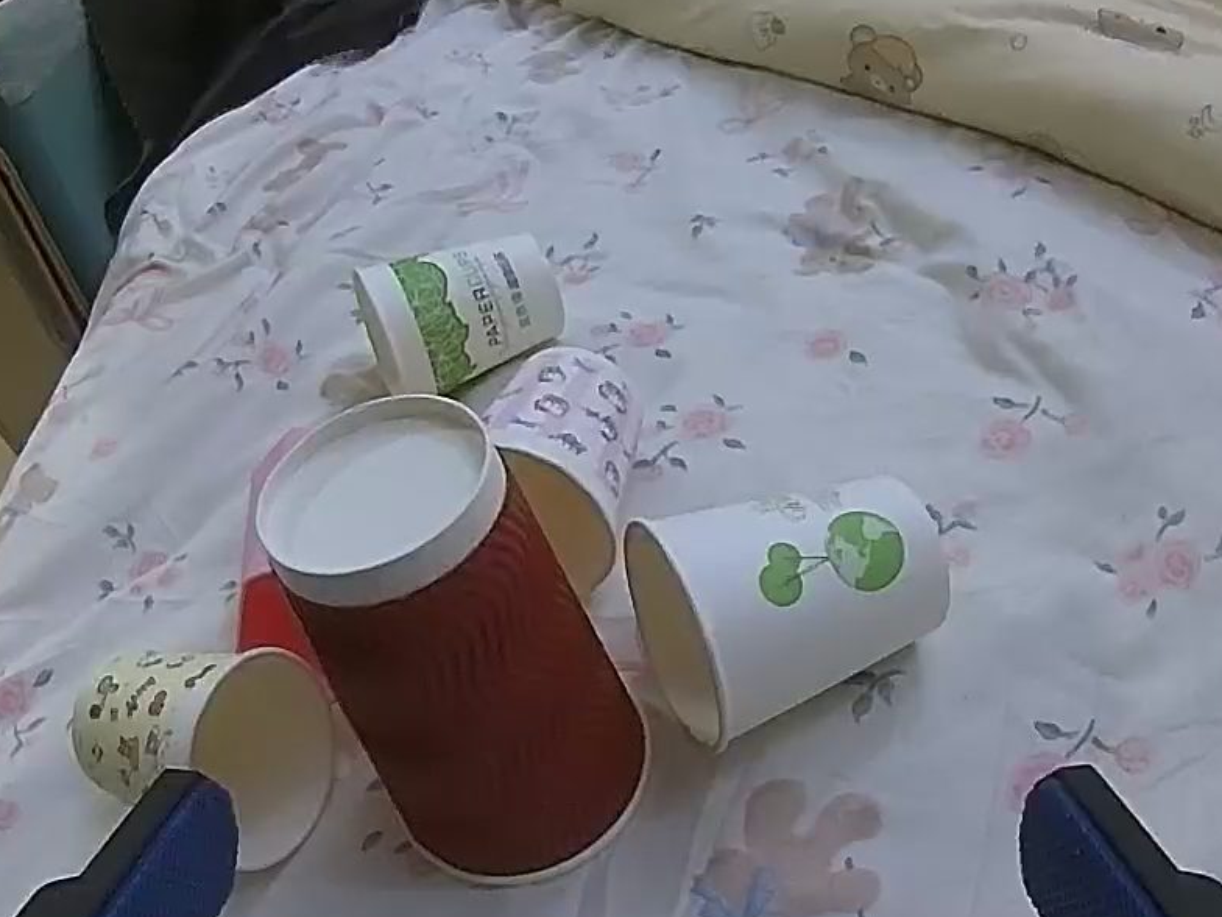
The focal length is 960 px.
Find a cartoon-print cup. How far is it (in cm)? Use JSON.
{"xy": [764, 602], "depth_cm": 25.0}
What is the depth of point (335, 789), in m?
0.302
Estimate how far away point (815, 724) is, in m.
0.286
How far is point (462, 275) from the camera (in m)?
0.408
